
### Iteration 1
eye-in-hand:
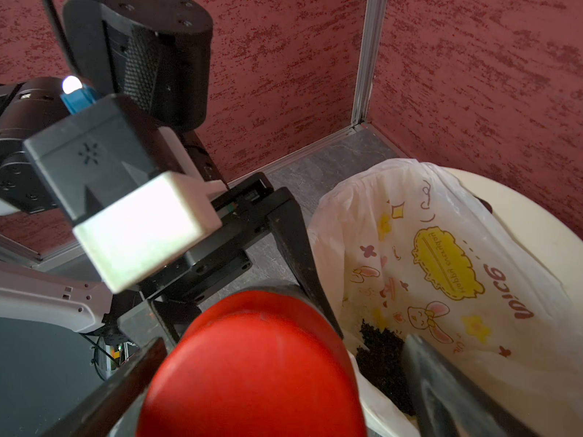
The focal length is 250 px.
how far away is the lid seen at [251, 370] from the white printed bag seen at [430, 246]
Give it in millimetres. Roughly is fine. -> 334 mm

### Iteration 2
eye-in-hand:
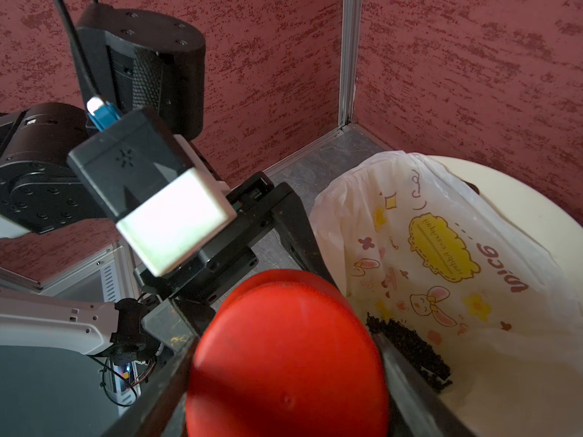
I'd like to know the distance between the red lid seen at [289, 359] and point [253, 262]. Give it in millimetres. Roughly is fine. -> 123 mm
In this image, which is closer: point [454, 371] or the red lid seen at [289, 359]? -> the red lid seen at [289, 359]
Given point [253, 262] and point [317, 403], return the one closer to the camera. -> point [317, 403]
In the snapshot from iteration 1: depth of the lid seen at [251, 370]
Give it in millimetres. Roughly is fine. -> 65 mm

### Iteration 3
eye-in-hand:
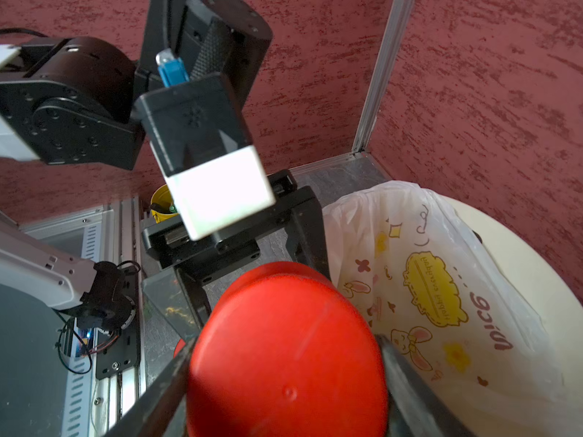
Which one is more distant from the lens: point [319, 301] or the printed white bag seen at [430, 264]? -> the printed white bag seen at [430, 264]
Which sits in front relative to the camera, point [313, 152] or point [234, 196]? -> point [234, 196]
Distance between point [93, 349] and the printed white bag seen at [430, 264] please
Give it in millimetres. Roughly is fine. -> 589 mm

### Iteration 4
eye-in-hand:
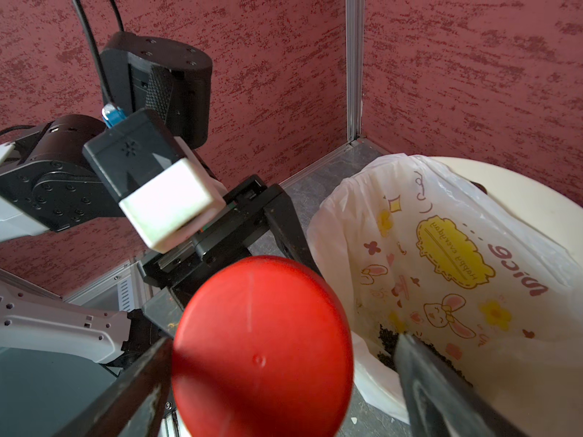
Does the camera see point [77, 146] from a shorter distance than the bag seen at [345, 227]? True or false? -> true
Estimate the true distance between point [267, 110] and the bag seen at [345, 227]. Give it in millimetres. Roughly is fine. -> 467 mm
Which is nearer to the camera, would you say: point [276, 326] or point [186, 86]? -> point [276, 326]
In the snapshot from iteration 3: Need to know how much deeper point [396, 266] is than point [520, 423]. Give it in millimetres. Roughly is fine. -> 113 mm

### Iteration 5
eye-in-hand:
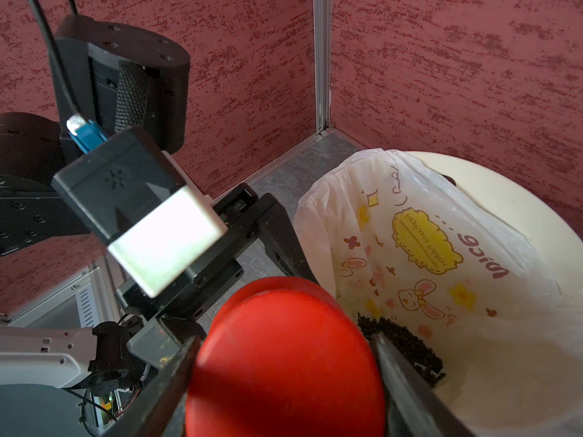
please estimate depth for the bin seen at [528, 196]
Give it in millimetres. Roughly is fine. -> 266 mm
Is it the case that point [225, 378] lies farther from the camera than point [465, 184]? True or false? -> false
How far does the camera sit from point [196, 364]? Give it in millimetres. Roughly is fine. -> 77 mm
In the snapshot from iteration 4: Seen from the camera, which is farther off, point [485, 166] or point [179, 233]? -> point [485, 166]
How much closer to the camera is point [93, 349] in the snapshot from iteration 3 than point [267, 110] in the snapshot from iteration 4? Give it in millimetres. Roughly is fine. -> 213 mm
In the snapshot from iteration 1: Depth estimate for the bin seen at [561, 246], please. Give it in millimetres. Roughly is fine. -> 249 mm
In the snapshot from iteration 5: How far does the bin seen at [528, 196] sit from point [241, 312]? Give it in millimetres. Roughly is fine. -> 328 mm
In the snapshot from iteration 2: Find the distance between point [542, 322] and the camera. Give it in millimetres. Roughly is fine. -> 265 mm
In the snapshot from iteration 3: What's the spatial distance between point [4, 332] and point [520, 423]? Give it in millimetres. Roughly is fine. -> 804 mm
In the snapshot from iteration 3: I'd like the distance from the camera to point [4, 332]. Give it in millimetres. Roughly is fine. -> 461 mm
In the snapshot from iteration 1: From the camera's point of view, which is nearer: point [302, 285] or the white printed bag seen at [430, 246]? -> point [302, 285]
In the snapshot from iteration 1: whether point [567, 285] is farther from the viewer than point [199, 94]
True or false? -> true
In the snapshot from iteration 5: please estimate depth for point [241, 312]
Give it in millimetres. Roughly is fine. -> 78 mm
